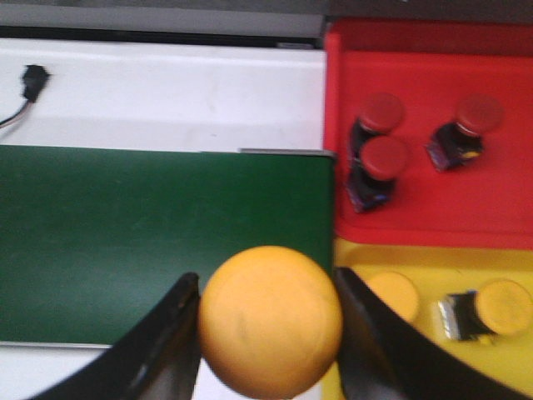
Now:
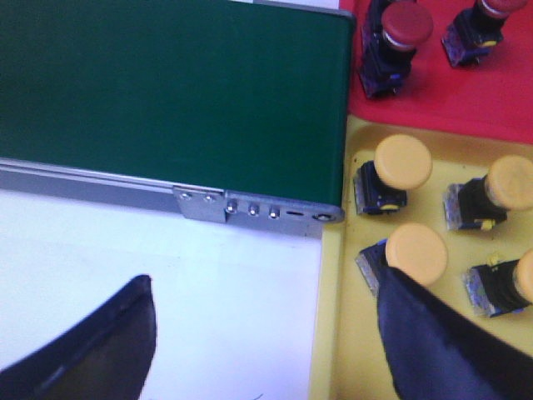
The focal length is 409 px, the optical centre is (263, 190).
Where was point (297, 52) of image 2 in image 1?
[285, 194]
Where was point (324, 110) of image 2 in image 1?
[314, 249]
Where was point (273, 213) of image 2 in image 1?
hidden
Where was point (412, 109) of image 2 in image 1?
[403, 218]
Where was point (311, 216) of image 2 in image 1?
hidden
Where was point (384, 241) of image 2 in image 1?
hidden
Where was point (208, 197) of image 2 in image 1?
hidden
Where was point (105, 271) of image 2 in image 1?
out of view
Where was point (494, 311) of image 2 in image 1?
out of view
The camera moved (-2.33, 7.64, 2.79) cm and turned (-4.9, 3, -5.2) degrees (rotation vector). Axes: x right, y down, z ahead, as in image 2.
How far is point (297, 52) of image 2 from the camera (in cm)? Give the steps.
In image 1: (285, 194)
Lens distortion: small
Without the rotation = (285, 194) rotated by (4.9, -3, 5.2) degrees = (265, 160)
Parallax in y = 160 − 52 = 108 px
Pixels from centre = 160 − 190 = -30 px
Depth = (focal length × move down − pixels from centre × move ahead) / parallax = (409 × 7.64 − (-30) × 2.79) / 108 = (3124.76 − (-83.7)) / 108 = 3208.46 / 108 = 29.7 cm
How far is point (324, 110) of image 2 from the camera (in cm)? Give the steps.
In image 1: (314, 249)
Lens distortion: small
Without the rotation = (314, 249) rotated by (4.9, -3, 5.2) degrees = (288, 217)
Parallax in y = 217 − 110 = 107 px
Pixels from centre = 217 − 190 = 27 px
Depth = (focal length × move down − pixels from centre × move ahead) / parallax = (409 × 7.64 − 27 × 2.79) / 107 = (3124.76 − 75.33) / 107 = 3049.43 / 107 = 28.5 cm
